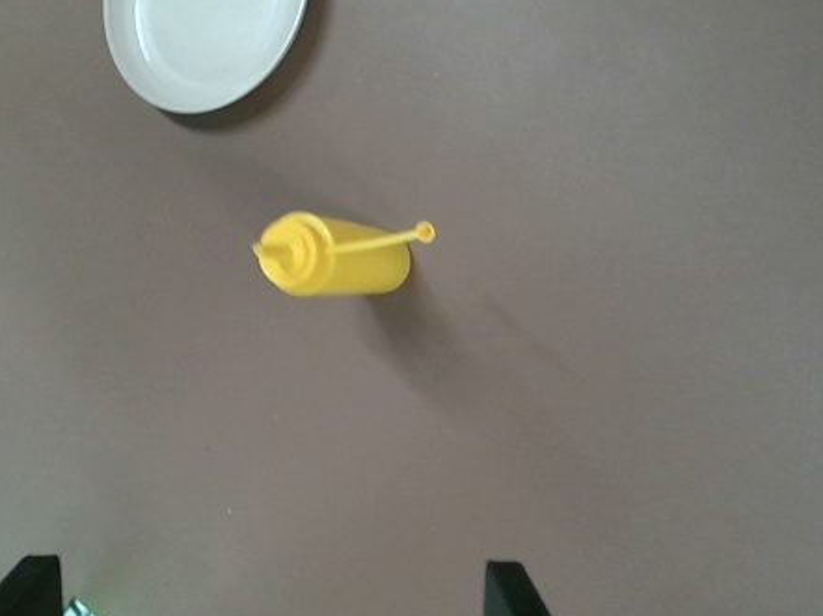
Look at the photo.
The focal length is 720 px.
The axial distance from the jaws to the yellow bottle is 25.1 centimeters.
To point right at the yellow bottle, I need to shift 0.5 centimeters to the right and 6.5 centimeters up.
